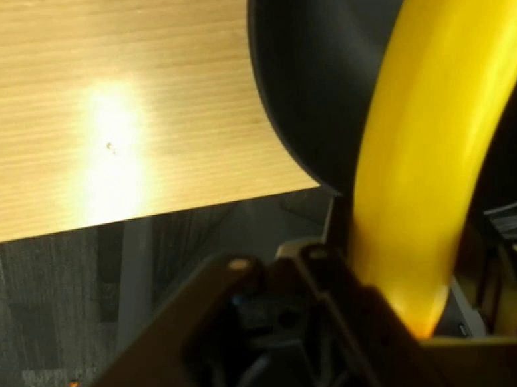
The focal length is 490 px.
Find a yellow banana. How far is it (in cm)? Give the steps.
Position in the image: (454, 94)
Endpoints: (370, 105), (487, 152)
Apparent span = sqrt((487 - 370)^2 + (152 - 105)^2) = 126 px
Physical span ≈ 3.3 cm
Distance from the camera = focal length * physical span / apparent span = 490 * 3.3 / 126 = 12.8 cm
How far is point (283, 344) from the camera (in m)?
0.12
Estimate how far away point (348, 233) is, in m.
0.14
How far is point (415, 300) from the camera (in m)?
0.14
